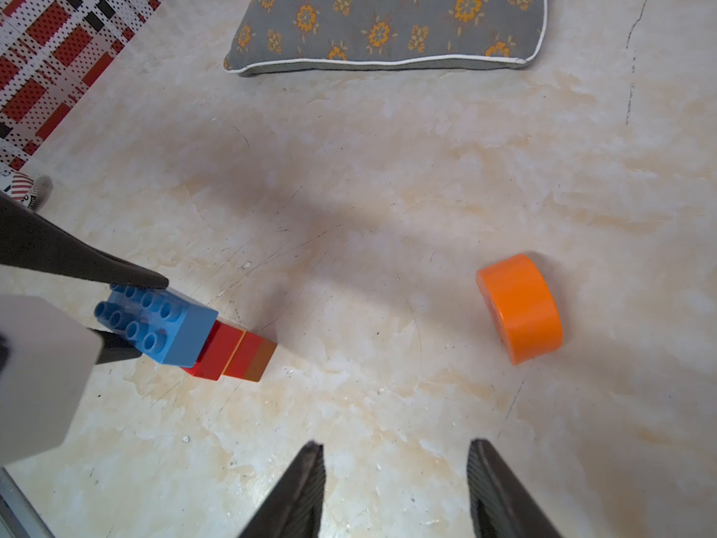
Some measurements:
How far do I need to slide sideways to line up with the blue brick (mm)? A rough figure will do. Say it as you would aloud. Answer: Left by one hundred twenty-two millimetres.
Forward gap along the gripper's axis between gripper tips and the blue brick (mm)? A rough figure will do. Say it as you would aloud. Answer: Seventy-nine millimetres.
